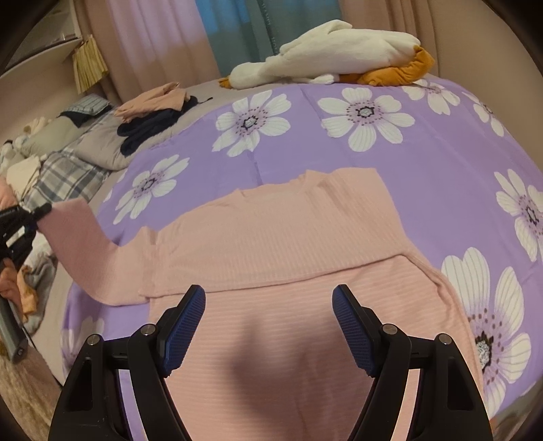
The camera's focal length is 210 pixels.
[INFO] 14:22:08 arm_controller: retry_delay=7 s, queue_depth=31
Compare the surface at (317, 346) with the surface at (309, 118): which one is closer to the camera? Return JSON.
Answer:
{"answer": "surface at (317, 346)"}
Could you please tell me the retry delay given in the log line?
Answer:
7 s
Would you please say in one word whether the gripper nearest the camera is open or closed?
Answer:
Open
Of the two, the surface at (335, 136) and the surface at (146, 124), which one is farther back? Return JSON.
Answer:
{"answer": "surface at (146, 124)"}
What's the camera's distance to the surface at (372, 332)? Give it in inches. Roughly is fine. Return JSON.
Answer:
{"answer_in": 3}
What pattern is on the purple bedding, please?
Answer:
Large white flowers
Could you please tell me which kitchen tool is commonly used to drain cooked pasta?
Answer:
A colander
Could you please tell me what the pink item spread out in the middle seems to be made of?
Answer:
It seems to be made of soft fabric.
Quick one: the purple flowered blanket seen at (424, 162) or the surface at (379, 211), which is farther out from the camera? Return JSON.
Answer:
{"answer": "purple flowered blanket seen at (424, 162)"}
